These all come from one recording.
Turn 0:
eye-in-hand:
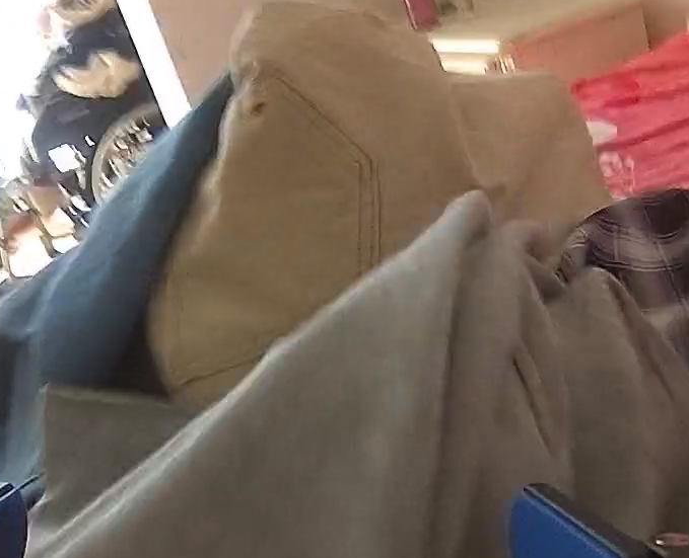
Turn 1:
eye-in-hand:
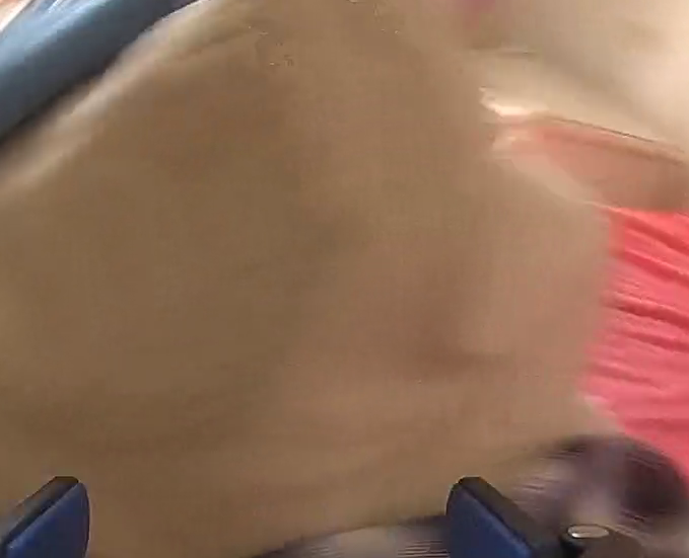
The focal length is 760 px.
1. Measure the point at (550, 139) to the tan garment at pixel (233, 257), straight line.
0.86 m
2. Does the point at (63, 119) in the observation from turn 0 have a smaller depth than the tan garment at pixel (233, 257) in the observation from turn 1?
nope
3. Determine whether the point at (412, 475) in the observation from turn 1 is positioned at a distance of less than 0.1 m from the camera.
nope
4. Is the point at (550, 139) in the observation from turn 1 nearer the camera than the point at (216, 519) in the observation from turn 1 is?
nope
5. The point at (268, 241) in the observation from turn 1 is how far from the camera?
0.16 m
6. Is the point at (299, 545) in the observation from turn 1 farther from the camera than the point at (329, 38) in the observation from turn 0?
nope
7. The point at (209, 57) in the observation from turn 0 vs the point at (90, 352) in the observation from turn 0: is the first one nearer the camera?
nope
